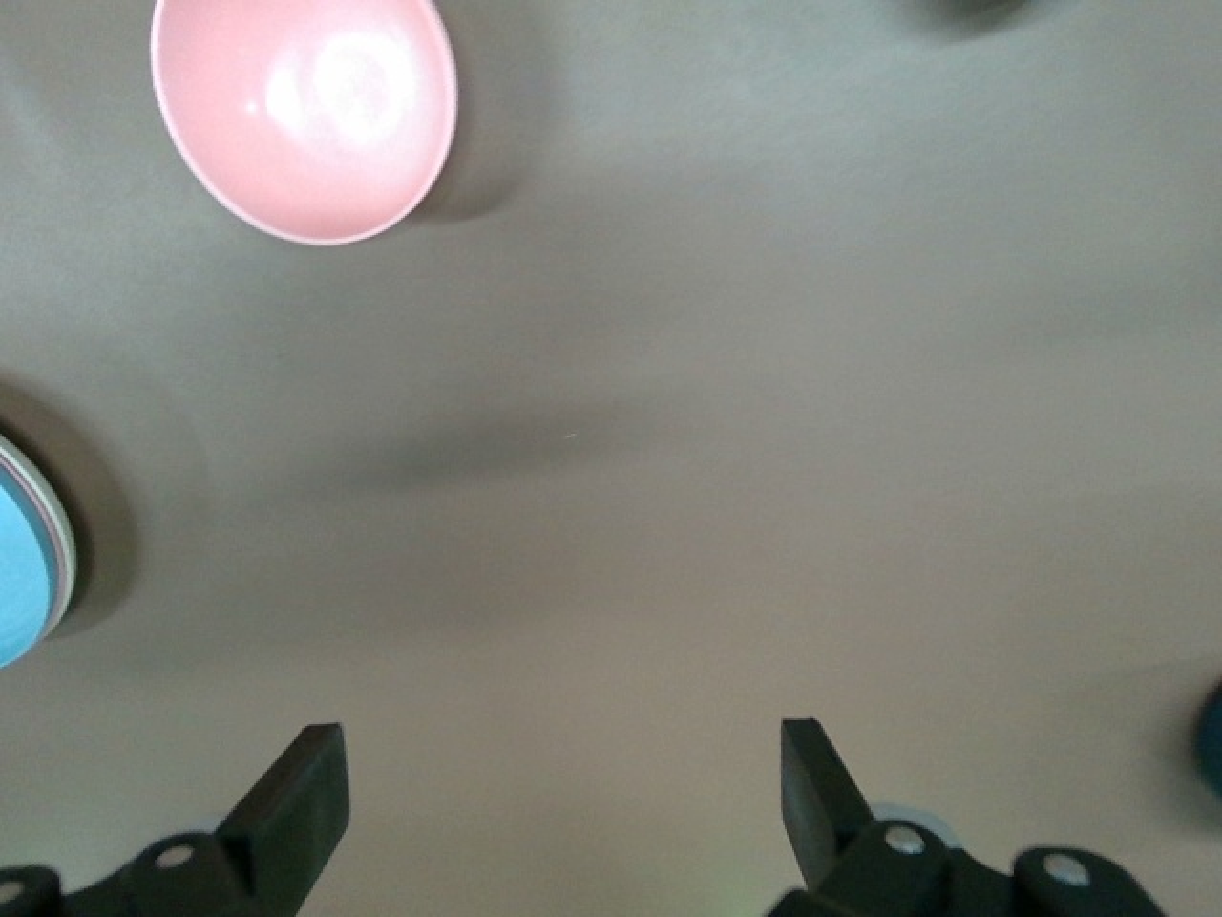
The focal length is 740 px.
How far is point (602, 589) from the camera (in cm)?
48.4
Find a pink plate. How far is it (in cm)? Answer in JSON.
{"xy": [308, 109], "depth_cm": 36.8}
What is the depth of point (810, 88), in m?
0.362
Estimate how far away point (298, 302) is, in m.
0.422
